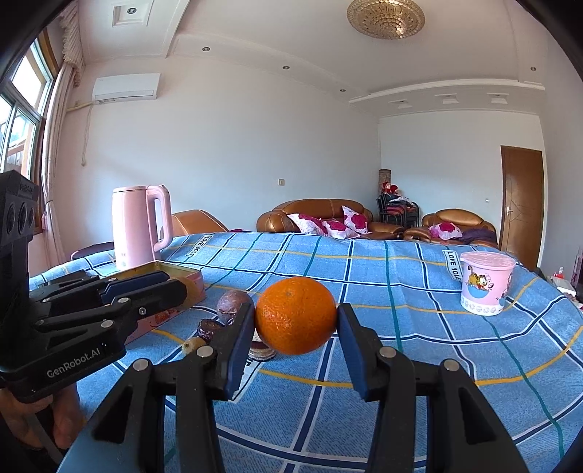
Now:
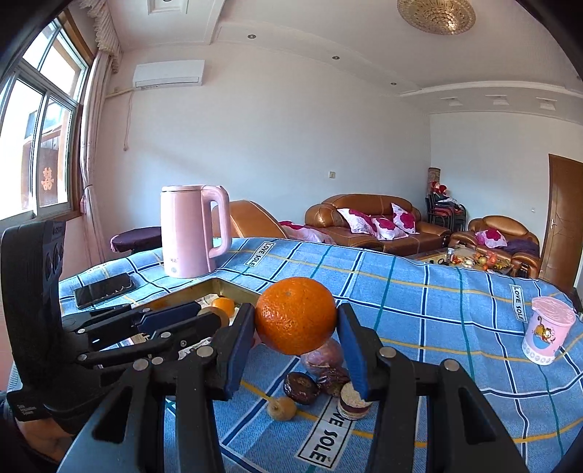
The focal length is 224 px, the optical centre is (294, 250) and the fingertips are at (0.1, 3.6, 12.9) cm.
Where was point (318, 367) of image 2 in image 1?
[228, 313]
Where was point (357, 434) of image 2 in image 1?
[263, 373]
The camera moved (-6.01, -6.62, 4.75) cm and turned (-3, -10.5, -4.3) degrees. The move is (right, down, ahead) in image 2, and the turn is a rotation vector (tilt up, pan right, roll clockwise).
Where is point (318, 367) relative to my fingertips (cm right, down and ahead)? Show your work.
In image 1: (228, 313)
Lens distortion: too large to triangulate
Depth ≈ 21.0 cm
Right of the camera ≈ 2.5 cm
Down from the camera ≈ 12.2 cm
From the fingertips = (right, down, depth) - fingertips = (2.5, 12.2, 21.0) - (0.1, 3.6, 12.9) = (2.4, 8.6, 8.1) cm
Is that point where the fingertips would close? no
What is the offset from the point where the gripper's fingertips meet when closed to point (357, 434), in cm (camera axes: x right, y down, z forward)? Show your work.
In image 1: (263, 373)
Lens distortion: too large to triangulate
Depth ≈ 14.8 cm
Right of the camera ≈ 5.8 cm
Down from the camera ≈ 17.0 cm
From the fingertips = (right, down, depth) - fingertips = (5.8, 17.0, 14.8) - (0.1, 3.6, 12.9) = (5.7, 13.4, 1.9) cm
Is that point where the fingertips would close? no
